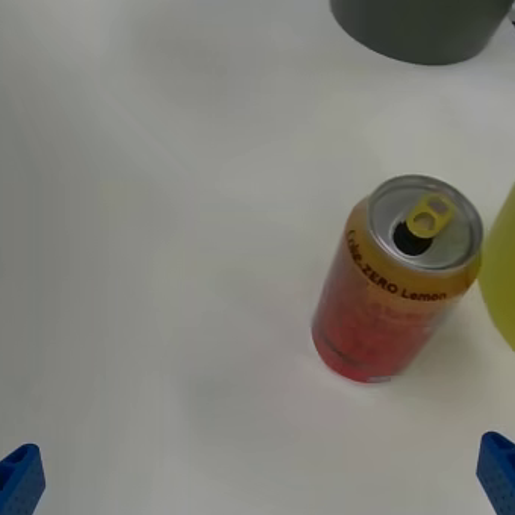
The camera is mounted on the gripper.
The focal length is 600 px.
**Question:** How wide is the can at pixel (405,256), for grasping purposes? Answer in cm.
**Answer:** 6.0 cm

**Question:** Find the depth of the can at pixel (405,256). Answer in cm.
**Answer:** 26.1 cm

